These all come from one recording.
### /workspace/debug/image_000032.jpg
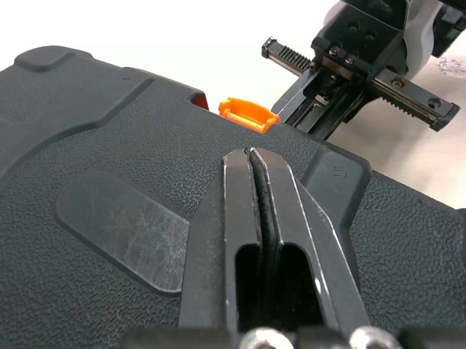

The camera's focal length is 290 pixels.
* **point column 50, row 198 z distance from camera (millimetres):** 113
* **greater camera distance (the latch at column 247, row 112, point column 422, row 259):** latch at column 247, row 112
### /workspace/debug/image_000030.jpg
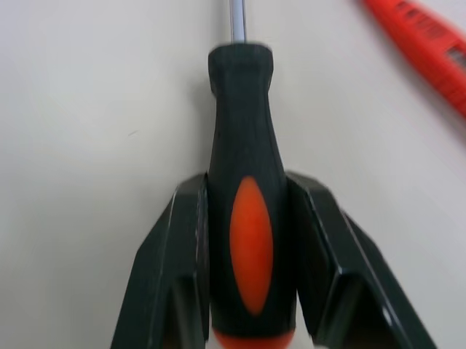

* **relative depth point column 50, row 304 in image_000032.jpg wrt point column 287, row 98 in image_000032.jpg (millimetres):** -74
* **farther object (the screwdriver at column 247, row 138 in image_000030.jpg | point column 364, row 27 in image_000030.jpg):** point column 364, row 27 in image_000030.jpg
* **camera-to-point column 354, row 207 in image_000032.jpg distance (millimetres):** 112
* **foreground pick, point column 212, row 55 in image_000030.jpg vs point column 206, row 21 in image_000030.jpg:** point column 212, row 55 in image_000030.jpg
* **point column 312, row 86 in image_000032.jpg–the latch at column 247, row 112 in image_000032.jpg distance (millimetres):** 48
